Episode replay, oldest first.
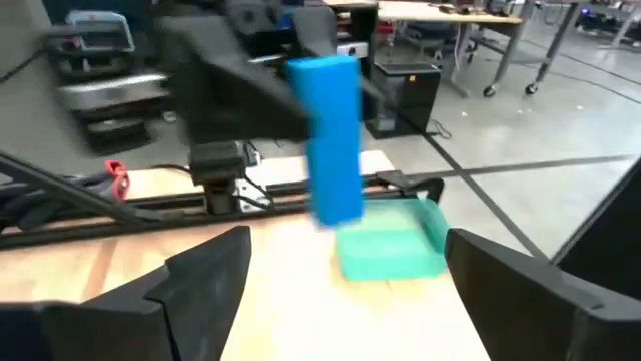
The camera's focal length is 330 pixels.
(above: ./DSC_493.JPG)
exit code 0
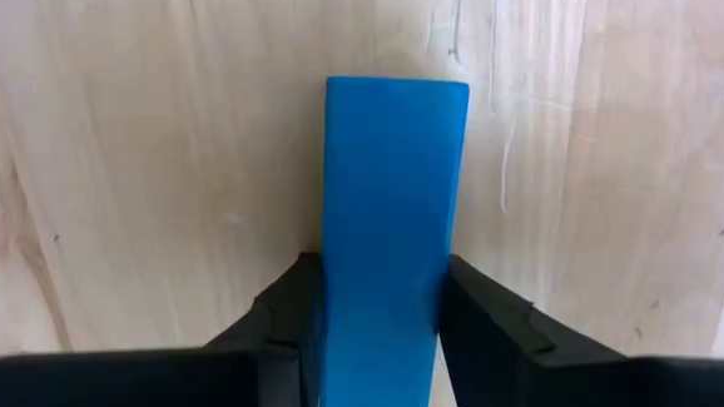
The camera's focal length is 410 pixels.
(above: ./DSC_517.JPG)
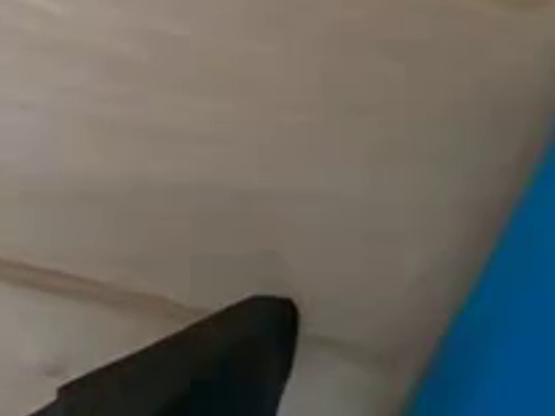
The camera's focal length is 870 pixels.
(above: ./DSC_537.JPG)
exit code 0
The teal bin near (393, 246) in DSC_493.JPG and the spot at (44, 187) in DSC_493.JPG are 549 mm apart.
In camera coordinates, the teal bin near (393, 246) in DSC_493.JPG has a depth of 574 mm.
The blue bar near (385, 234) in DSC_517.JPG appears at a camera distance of 87 mm.
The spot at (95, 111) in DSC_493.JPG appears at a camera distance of 150 mm.
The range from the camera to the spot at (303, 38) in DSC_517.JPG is 78 mm.
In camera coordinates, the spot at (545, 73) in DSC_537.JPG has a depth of 90 mm.
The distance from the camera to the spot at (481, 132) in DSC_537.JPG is 95 mm.
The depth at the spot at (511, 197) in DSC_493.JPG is 2098 mm.
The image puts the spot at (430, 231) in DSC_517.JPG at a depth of 86 mm.
